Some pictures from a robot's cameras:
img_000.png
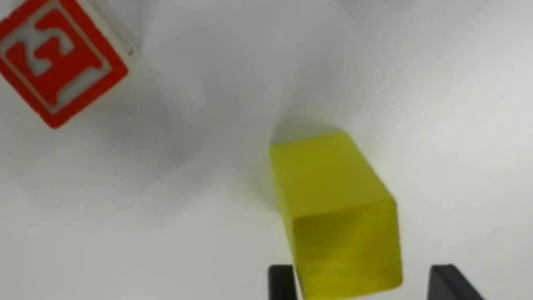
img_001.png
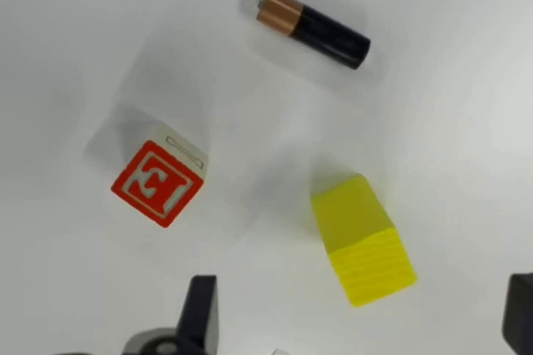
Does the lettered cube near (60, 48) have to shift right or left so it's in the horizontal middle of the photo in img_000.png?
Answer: right
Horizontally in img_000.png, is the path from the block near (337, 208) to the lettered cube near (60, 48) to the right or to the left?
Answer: left
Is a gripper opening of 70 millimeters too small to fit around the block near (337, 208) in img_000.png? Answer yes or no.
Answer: No
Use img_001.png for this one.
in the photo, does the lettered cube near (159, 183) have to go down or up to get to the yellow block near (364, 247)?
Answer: down
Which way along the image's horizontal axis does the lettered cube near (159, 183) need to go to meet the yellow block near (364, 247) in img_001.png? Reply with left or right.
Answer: right
